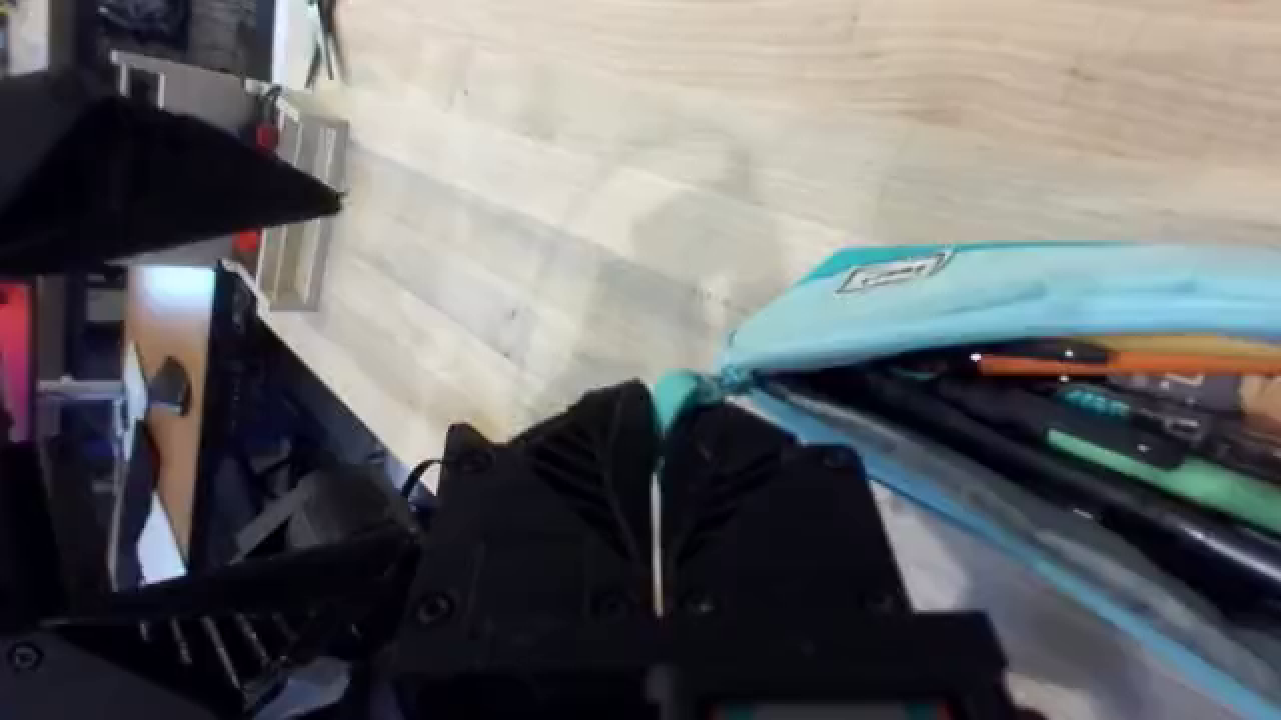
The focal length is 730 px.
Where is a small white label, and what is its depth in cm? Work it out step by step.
Location: (909, 269)
Edge pixels: (843, 282), (947, 261)
Size in the image = √((947 - 843)² + (282 - 261)²) = 106 px
Real size ≈ 3.0 cm
Depth = focal length · real size / size in the image = 730 · 3.0 / 106 = 20.7 cm
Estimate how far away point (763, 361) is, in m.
0.204
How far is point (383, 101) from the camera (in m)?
0.585
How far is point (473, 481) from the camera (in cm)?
15.6
